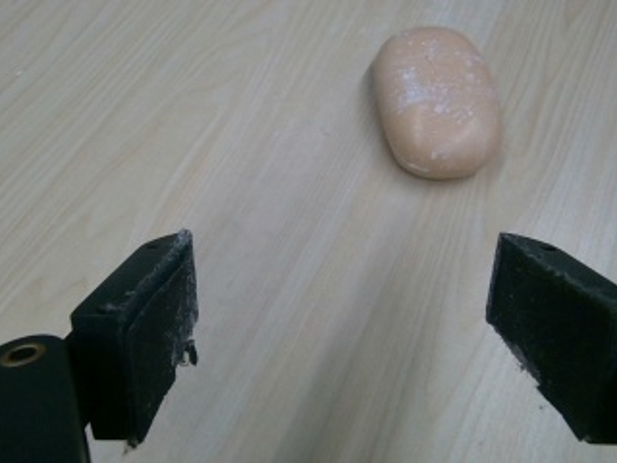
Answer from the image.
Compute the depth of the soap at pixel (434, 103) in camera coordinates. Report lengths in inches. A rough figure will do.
8 in

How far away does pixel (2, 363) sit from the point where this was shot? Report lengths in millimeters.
62 mm

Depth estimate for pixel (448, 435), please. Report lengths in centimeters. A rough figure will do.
16 cm

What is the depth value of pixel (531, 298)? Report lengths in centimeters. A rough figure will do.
8 cm

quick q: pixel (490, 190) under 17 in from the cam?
Yes

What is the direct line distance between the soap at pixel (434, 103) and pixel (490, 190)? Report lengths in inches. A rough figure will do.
2 in

